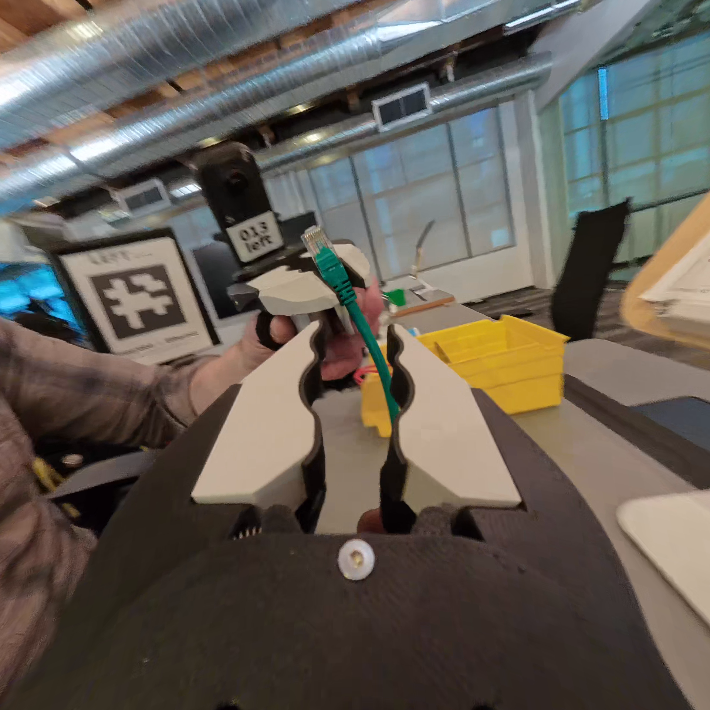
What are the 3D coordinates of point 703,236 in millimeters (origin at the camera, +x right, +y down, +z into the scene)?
(257, -88, 220)

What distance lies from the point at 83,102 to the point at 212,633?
12.152 ft

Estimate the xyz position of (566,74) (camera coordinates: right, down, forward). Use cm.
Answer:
(243.1, -322.5, 342.1)

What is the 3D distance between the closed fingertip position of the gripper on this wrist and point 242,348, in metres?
0.214

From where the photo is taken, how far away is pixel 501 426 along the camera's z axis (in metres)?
0.080

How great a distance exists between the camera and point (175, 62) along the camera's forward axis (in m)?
2.205

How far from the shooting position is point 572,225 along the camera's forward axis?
4455 mm

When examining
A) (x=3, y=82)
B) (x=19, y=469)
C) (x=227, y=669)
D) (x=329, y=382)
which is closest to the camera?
(x=227, y=669)

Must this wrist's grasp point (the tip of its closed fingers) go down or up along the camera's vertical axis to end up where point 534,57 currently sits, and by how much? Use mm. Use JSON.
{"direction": "up", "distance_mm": 3571}

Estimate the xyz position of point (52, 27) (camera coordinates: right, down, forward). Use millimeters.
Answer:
(-2379, -2577, 2342)

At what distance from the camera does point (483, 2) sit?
7.919ft

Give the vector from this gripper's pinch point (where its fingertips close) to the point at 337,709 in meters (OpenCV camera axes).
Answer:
(-0.003, 0.058, -0.116)

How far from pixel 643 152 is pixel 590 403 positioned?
605.4 centimetres

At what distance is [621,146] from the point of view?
13.768ft

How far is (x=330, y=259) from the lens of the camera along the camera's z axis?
141mm

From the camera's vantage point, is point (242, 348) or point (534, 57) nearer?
point (242, 348)

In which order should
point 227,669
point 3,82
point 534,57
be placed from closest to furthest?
point 227,669, point 3,82, point 534,57

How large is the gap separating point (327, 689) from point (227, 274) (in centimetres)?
425.0

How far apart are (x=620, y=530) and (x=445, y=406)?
27.9cm

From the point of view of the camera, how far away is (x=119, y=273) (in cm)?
68.2

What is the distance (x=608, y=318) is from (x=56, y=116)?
4999mm

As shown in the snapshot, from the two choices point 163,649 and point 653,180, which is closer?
point 163,649

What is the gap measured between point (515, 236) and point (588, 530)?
18.765 ft

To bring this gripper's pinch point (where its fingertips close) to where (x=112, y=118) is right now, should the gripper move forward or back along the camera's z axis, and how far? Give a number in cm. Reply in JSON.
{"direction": "forward", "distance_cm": 305.9}

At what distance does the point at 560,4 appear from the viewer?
266.2cm

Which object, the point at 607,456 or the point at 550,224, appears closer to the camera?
the point at 607,456

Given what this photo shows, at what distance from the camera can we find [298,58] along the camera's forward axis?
2.564 meters
